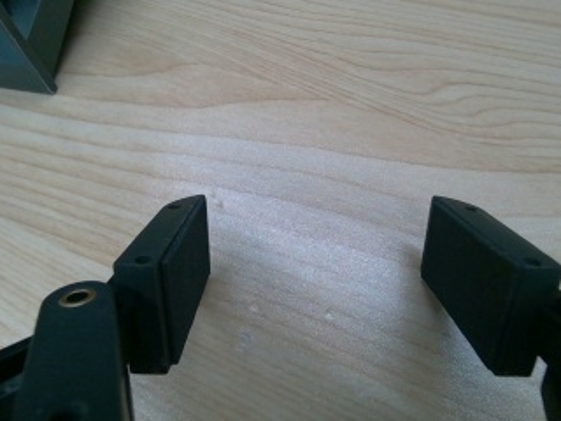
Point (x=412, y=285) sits 10.4 cm from the camera.
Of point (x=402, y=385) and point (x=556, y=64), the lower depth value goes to point (x=402, y=385).
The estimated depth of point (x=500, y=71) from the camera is 14.1 cm.
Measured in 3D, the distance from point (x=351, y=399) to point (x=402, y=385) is 1.3 cm.
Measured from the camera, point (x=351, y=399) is 9.1 cm away.
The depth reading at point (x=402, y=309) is 10.1 cm.
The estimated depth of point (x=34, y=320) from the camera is 10.4 cm.
